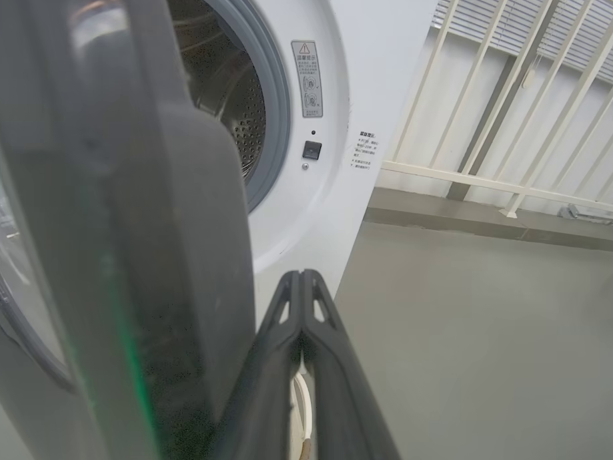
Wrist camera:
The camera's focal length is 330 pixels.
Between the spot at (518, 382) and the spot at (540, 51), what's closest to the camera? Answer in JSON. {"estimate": "spot at (518, 382)"}
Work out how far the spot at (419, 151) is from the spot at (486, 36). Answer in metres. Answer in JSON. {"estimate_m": 0.51}
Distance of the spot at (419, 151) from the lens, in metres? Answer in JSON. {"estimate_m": 1.58}
